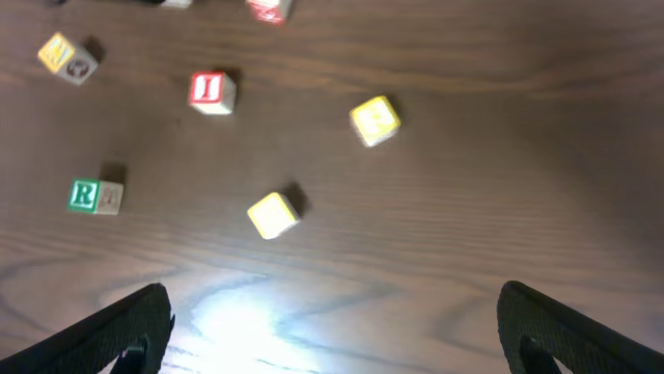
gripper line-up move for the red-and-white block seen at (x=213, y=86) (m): left by 0.11; up by 0.03
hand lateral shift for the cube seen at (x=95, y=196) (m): left by 0.21
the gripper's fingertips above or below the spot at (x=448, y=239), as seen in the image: below
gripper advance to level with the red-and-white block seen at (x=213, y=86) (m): 0.24
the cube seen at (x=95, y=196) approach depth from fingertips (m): 0.20
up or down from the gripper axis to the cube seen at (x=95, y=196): down
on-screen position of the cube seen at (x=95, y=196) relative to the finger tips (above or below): above
